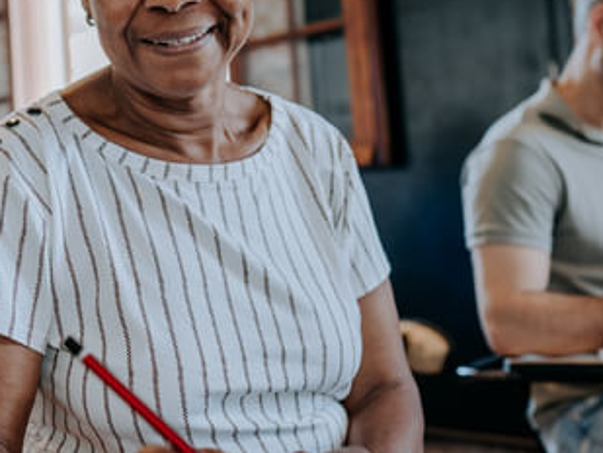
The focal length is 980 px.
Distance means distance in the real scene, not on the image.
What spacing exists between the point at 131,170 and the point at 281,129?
263 mm

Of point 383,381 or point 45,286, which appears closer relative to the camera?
point 45,286

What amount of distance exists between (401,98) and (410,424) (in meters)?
2.83

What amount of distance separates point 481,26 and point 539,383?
1.87 meters

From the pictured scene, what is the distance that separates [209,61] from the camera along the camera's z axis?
1160mm

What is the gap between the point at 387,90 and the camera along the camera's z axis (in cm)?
394

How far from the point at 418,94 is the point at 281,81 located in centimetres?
62

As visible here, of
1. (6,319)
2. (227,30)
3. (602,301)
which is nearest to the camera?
(6,319)

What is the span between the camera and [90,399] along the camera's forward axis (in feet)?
3.37

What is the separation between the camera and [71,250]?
106cm

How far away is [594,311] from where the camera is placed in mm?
2021

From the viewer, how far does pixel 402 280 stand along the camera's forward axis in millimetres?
3939

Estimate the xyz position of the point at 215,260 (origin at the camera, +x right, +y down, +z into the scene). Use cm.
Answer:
(-10, 4, 113)

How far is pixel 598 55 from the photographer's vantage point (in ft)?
7.77

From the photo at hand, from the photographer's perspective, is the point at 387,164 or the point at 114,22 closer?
the point at 114,22

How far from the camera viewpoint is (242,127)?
1296 millimetres

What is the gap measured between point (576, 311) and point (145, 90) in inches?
45.7

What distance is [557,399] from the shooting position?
210 centimetres

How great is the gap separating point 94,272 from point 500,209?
1.24 meters

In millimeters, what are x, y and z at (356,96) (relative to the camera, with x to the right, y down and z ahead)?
(213, -520, 3984)

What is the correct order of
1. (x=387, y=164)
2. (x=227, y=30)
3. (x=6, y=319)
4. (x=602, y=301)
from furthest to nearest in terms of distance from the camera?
(x=387, y=164) > (x=602, y=301) > (x=227, y=30) > (x=6, y=319)

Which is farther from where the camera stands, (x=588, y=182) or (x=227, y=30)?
(x=588, y=182)

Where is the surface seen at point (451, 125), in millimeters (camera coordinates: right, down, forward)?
(555, -381, 3810)
